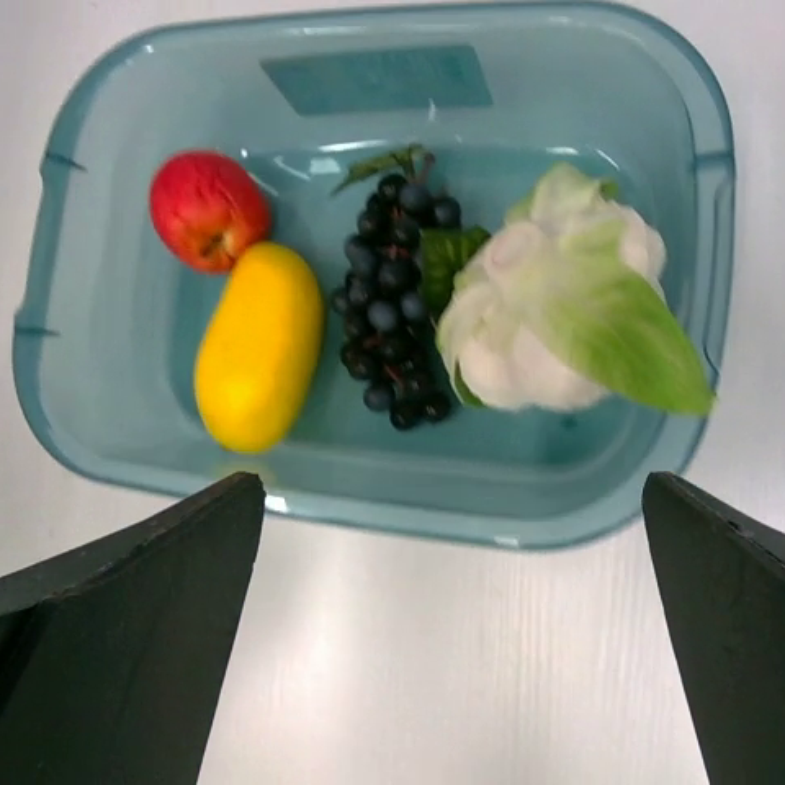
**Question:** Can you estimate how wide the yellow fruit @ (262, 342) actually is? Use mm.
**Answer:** 61 mm.

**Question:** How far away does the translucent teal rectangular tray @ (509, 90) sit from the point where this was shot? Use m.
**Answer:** 0.338 m.

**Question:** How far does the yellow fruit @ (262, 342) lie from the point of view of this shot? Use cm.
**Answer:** 34.6 cm.

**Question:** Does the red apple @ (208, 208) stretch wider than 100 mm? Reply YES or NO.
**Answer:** NO.

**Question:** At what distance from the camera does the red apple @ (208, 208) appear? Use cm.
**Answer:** 35.6 cm.

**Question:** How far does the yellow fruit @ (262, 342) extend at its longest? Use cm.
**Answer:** 11.7 cm.

